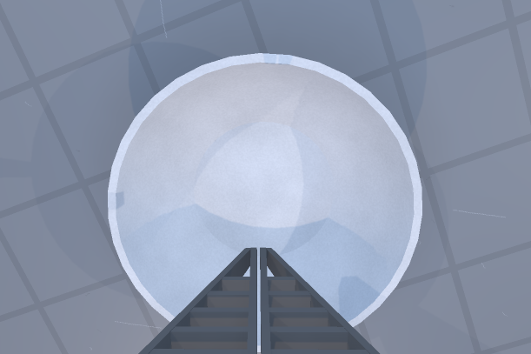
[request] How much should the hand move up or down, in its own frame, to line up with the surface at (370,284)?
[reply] 3.3 centimetres down
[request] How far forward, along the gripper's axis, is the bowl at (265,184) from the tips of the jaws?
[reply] 7.0 centimetres
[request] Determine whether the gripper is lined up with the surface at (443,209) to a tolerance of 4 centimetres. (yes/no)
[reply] No
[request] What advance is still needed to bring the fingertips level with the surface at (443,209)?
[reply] 7.2 centimetres
